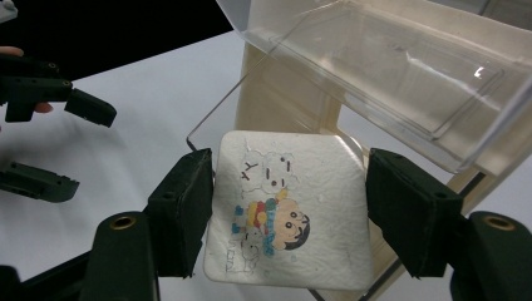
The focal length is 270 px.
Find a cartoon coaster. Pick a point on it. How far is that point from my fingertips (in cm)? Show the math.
Where the fingertips would meet: at (286, 171), depth ≈ 11.2 cm
Cartoon coaster: at (289, 232), depth ≈ 8.5 cm
Forward = object depth - fingertip depth = 8.5 - 11.2 = -2.7 cm
Right of the fingertips ≈ -0.1 cm
Down from the fingertips ≈ 1.7 cm
Total distance = √(forward² + right² + down²) = √((-2.7)² + (-0.1)² + 1.7²) = 3.2 cm
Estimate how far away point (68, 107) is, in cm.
25.2
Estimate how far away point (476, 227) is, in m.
0.061
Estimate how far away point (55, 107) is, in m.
0.315
